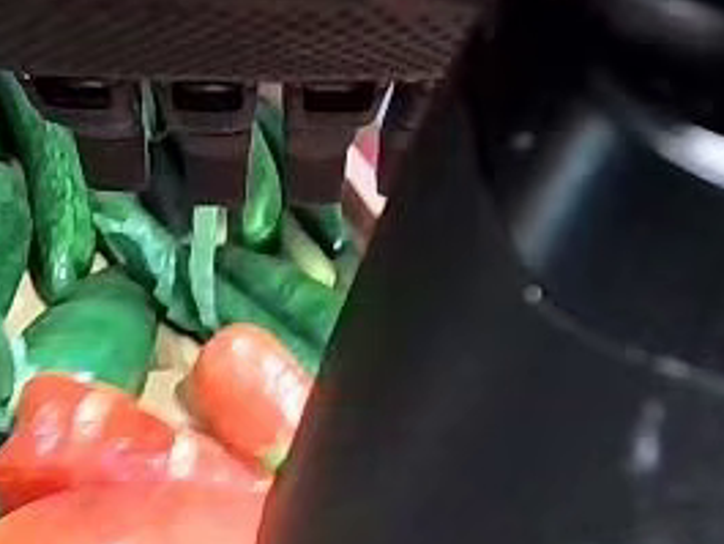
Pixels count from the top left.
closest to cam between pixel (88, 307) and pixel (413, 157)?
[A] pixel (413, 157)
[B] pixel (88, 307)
[A] pixel (413, 157)
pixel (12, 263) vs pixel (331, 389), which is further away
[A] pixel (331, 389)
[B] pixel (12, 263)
[B] pixel (12, 263)
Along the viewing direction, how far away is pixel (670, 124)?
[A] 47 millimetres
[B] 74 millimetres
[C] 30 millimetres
[A] 47 millimetres
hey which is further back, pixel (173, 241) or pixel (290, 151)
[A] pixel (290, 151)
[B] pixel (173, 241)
[B] pixel (173, 241)
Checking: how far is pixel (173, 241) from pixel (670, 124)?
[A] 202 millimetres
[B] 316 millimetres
[B] 316 millimetres
